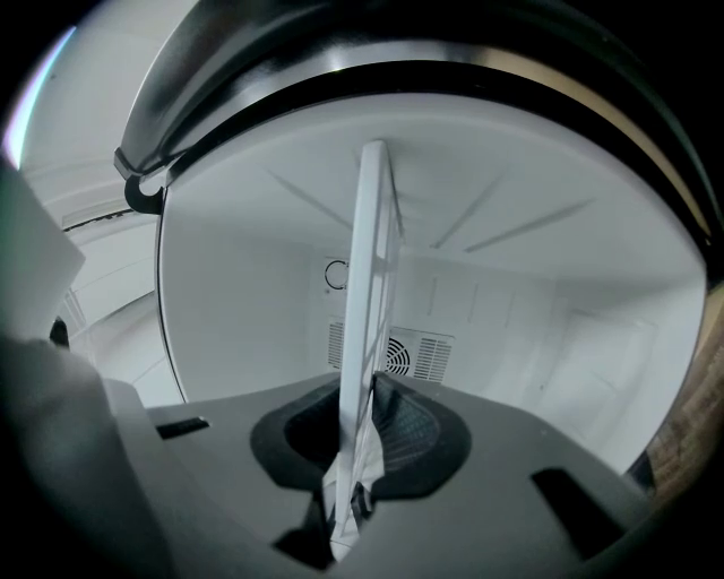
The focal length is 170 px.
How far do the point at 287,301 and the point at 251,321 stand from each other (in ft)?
0.201

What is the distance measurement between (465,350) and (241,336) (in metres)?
0.315

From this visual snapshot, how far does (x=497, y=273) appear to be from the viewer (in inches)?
7.83

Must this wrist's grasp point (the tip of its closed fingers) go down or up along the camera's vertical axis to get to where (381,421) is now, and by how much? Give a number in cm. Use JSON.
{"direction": "down", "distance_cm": 2.5}

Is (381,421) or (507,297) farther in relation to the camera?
(507,297)

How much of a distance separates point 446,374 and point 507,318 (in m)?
0.123

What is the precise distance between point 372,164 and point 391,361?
0.805ft

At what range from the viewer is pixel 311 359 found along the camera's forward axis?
11.20 inches

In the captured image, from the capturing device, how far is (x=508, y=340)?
0.672 ft

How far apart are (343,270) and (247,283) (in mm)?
134

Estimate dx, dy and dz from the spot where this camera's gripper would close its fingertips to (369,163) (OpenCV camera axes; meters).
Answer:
(0.009, -0.102, -0.049)

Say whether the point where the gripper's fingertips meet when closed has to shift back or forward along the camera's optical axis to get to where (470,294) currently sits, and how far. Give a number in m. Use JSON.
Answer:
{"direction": "forward", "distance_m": 0.104}

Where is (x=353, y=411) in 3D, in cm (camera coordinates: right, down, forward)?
(-0.5, 6.2, 7.6)

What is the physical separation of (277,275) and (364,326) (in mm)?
204

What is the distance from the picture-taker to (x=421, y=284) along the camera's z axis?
0.740ft

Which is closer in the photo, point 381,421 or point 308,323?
point 381,421

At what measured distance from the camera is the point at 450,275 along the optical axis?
211mm

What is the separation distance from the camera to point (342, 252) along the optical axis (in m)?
0.247

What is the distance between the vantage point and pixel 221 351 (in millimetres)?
175

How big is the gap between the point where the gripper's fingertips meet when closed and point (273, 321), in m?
0.180

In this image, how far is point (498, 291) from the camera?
202mm

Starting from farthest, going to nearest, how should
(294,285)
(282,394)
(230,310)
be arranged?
(294,285) > (230,310) > (282,394)

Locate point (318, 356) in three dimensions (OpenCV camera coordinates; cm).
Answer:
(-8.0, 11.6, 28.1)

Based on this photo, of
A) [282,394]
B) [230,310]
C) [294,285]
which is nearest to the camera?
[282,394]

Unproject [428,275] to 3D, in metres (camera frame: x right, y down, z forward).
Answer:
(0.085, -0.020, 0.219)

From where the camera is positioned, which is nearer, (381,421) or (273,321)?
(381,421)

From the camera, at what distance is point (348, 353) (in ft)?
0.238
